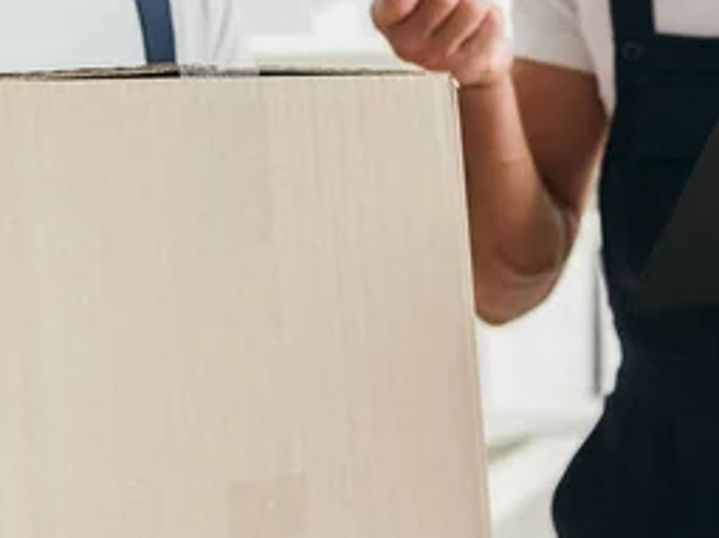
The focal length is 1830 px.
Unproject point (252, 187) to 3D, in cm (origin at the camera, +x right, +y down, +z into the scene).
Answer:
(-5, -4, 86)

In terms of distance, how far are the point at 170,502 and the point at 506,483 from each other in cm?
242

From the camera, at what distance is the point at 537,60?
158cm

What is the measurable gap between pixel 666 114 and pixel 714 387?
218mm

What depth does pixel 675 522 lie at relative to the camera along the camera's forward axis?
141cm

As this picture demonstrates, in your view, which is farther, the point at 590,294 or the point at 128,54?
the point at 590,294

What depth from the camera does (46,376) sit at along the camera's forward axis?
83 centimetres

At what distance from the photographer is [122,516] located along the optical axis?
2.77 ft

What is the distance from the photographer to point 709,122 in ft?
4.65

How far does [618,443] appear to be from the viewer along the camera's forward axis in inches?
57.8

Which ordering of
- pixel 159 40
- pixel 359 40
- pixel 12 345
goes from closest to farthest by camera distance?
1. pixel 12 345
2. pixel 159 40
3. pixel 359 40

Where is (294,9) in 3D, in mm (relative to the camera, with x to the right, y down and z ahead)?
(-123, -492, 3450)

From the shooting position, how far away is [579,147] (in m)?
1.59

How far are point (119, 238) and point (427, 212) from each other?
0.52 feet

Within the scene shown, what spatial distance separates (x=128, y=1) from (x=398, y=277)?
468 millimetres

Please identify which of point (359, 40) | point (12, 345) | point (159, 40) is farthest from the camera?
point (359, 40)

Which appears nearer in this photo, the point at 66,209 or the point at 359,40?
the point at 66,209

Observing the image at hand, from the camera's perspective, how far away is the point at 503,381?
341 centimetres

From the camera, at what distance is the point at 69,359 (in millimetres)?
831

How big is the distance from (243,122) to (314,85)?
4 cm

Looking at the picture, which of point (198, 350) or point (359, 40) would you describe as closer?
point (198, 350)

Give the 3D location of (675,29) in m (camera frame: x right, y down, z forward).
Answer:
(0.26, -0.19, 1.47)

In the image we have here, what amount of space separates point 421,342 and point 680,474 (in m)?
0.57
